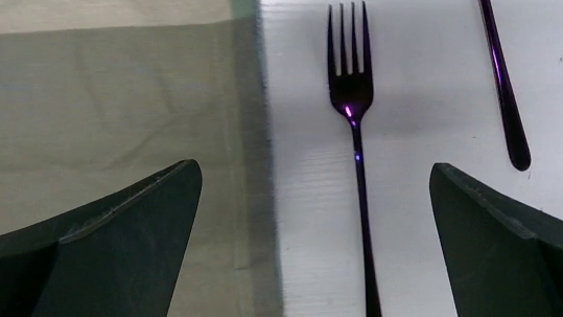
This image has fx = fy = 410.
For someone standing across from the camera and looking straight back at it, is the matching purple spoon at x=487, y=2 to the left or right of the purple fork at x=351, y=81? left
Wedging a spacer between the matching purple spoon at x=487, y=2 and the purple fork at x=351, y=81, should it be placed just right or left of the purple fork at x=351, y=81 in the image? right
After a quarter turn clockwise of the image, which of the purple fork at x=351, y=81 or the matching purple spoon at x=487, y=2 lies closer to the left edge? the purple fork
